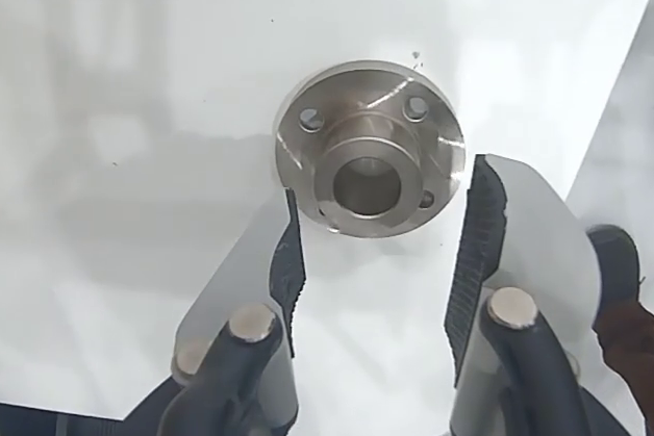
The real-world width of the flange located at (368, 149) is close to 2.2 inches.
